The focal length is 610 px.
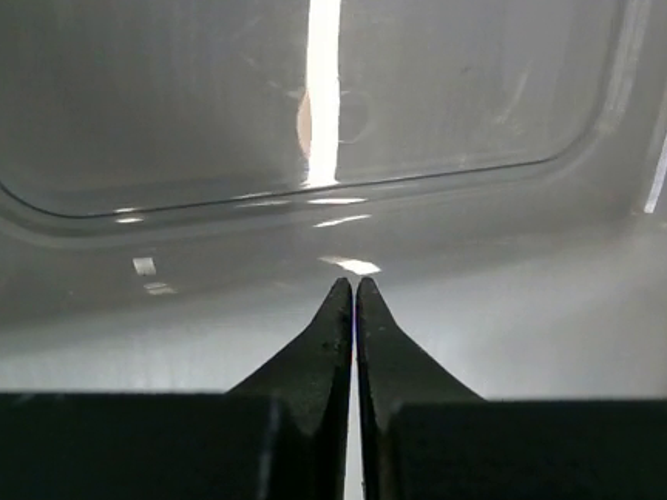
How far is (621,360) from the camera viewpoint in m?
0.27

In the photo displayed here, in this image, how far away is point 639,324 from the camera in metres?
0.26

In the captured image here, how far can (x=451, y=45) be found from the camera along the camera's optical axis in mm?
169

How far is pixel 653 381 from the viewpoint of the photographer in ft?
0.91

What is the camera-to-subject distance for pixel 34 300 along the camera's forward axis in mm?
177

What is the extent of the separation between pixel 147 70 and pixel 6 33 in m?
0.03

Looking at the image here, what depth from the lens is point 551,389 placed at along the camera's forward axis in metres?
0.26

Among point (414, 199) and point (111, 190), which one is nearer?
point (111, 190)

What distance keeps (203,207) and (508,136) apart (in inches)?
3.87

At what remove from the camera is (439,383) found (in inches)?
3.39

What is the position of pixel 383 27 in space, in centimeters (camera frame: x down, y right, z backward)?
(-6.0, 1.4, -16.0)

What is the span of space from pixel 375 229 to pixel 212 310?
0.195 ft

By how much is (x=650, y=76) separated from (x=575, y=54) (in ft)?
0.11

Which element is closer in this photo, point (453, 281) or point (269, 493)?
point (269, 493)

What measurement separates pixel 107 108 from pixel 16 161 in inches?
1.07

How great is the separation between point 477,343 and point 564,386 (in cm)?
5.7

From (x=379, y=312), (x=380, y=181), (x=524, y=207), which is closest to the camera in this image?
(x=379, y=312)

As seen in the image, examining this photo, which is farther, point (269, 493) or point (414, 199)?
point (414, 199)

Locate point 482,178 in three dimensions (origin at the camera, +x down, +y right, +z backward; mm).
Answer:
(-25, 51, -204)

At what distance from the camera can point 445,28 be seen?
6.54 inches

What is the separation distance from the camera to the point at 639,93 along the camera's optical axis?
19.9 cm

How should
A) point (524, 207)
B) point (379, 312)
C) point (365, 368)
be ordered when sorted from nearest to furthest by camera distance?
point (365, 368) < point (379, 312) < point (524, 207)

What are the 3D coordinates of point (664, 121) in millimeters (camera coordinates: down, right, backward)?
(-46, 119, -208)
